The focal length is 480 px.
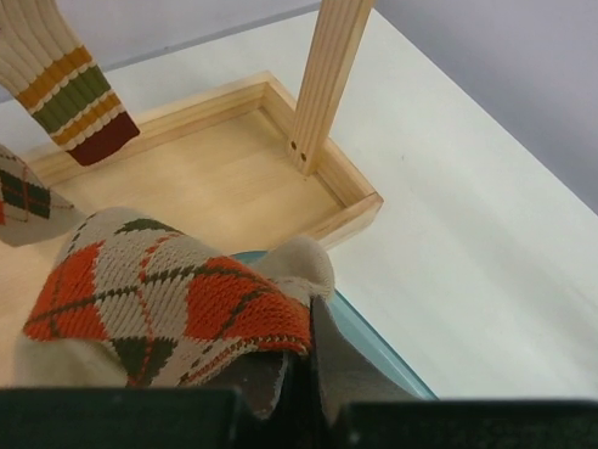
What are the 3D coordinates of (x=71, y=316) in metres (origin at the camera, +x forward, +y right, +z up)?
(0.118, -0.057, -0.023)

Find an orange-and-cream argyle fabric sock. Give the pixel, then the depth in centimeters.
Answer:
[167, 299], 11.3 centimeters

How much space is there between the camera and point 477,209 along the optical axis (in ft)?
2.08

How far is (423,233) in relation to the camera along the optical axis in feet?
1.95

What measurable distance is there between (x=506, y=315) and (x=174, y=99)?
0.50 m

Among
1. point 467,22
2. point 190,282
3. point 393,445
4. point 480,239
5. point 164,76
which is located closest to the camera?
point 393,445

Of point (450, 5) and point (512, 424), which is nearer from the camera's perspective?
point (512, 424)

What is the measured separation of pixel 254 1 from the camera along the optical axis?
752 mm

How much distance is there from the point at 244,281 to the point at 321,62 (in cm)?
40.8

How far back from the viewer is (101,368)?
0.12 m

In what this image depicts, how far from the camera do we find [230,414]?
3.6cm

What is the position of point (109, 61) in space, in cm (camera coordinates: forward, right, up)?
(66.1, -25.8, 22.2)

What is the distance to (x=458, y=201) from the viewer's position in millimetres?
635

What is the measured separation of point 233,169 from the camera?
23.07 inches

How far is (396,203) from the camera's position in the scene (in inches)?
24.09

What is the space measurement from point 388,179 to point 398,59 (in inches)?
10.16

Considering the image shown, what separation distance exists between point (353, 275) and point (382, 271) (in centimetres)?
3.7

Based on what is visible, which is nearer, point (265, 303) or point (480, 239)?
point (265, 303)
